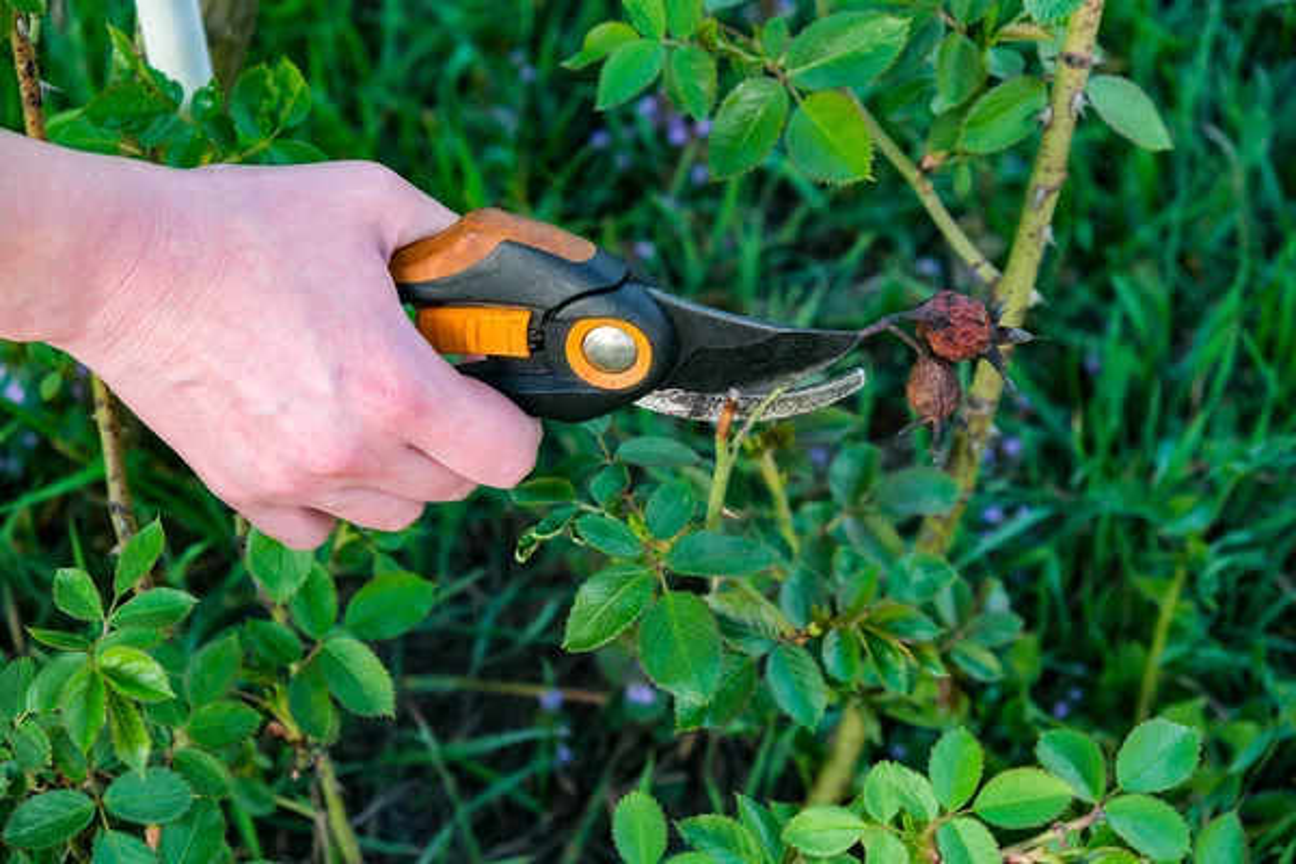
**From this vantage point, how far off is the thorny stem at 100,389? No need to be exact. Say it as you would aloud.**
sixty-three centimetres

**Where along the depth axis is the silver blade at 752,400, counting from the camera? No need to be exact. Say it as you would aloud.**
sixty-one centimetres

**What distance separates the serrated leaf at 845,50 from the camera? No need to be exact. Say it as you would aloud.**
fifty-nine centimetres

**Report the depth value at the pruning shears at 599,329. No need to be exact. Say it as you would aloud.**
fifty-nine centimetres

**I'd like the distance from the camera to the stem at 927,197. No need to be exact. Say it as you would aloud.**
sixty-five centimetres

